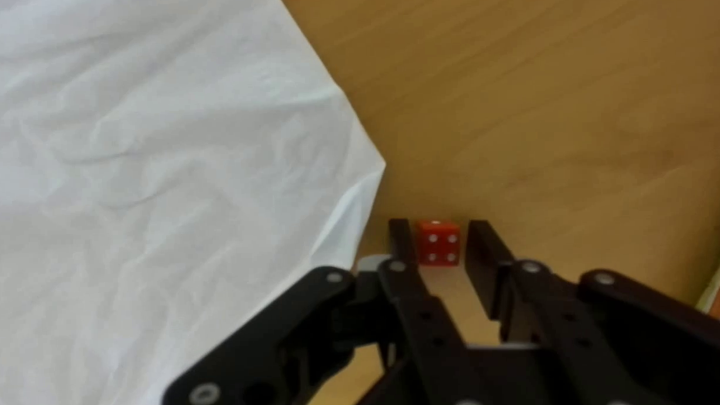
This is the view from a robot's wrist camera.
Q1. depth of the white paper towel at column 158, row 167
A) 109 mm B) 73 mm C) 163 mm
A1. C)

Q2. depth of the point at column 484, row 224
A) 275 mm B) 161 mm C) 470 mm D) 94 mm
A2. B)

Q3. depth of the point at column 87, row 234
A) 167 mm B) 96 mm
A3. A)

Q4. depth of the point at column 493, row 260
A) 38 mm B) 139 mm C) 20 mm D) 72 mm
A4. B)

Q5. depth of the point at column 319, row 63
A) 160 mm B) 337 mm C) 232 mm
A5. A)

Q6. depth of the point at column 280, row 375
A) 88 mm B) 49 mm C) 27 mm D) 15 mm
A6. A)

